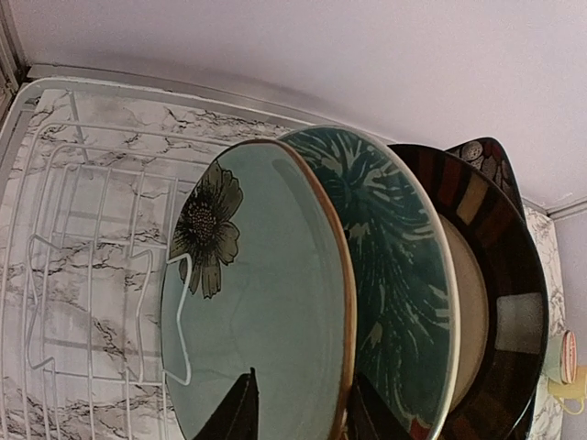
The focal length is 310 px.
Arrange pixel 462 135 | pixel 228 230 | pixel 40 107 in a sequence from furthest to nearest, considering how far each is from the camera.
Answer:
1. pixel 462 135
2. pixel 40 107
3. pixel 228 230

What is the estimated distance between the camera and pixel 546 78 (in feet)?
0.877

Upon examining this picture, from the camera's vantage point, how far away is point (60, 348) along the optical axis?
192mm

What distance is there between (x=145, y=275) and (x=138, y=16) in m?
0.245

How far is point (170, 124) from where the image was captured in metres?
0.287

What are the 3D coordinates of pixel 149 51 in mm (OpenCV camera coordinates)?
(-161, -186, 268)

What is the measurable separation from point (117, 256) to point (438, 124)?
42.1 cm

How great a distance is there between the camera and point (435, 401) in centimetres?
8.0

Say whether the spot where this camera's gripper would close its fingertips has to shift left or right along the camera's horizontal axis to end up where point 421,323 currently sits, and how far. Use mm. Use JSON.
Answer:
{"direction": "right", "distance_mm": 41}

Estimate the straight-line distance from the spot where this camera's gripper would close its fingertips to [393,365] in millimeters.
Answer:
37

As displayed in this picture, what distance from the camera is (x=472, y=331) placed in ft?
0.428

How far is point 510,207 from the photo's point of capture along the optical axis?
0.399 feet

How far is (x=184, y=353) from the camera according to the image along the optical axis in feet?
0.660

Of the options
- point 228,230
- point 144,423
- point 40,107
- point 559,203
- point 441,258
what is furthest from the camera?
point 559,203

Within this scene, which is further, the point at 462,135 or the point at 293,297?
the point at 462,135

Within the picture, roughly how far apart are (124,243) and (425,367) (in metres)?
0.246

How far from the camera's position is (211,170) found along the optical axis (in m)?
0.196

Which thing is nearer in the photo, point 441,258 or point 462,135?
point 441,258

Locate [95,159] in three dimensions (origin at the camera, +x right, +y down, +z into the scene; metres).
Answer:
(-0.193, -0.063, 0.245)

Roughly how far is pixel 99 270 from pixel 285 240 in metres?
0.188

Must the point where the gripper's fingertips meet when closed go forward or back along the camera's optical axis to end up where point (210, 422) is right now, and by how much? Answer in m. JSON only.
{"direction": "back", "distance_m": 0.030}

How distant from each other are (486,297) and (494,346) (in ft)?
0.082

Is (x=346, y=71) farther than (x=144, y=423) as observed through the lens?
Yes

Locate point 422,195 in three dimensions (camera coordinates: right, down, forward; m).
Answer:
(0.042, -0.010, 0.101)

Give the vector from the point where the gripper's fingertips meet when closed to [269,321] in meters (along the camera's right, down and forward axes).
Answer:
(-0.016, -0.006, 0.053)

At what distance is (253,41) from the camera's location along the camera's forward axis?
0.270 metres

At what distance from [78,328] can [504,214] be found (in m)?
0.308
